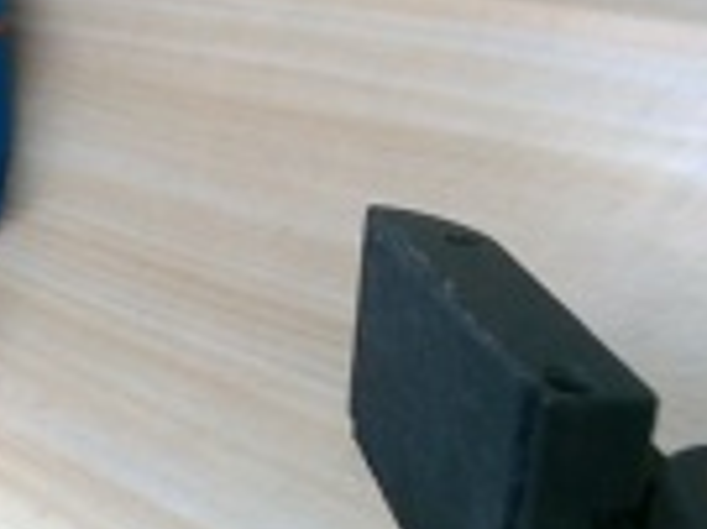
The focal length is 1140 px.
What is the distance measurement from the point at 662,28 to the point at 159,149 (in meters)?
0.10

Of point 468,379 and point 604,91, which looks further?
point 604,91

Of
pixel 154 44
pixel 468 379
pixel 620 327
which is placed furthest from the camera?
pixel 154 44

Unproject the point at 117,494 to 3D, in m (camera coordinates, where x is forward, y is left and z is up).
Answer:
(0.210, 0.044, -0.043)

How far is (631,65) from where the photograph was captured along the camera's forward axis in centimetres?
20.5

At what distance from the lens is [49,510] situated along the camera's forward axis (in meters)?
0.21

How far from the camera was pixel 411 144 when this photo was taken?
0.705 ft

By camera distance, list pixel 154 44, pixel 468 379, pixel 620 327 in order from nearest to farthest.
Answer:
pixel 468 379 → pixel 620 327 → pixel 154 44

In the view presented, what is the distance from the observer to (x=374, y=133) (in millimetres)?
218

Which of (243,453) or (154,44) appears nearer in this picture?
(243,453)

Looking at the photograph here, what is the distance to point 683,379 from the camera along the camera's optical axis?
0.18 meters

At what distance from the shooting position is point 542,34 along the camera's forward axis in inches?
8.40

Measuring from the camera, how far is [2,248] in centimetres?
24.1

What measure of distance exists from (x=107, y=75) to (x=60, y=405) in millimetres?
76

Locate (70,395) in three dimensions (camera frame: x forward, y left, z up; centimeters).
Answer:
(22.1, 5.6, -2.6)

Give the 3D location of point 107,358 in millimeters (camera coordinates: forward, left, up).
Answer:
(221, 48, -19)

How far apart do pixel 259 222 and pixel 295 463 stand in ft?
0.15

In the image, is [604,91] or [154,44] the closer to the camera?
[604,91]

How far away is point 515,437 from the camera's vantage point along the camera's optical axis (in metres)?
0.08

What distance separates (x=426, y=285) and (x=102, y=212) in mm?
154

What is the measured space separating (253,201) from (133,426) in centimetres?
4.9

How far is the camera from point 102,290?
22.7 cm
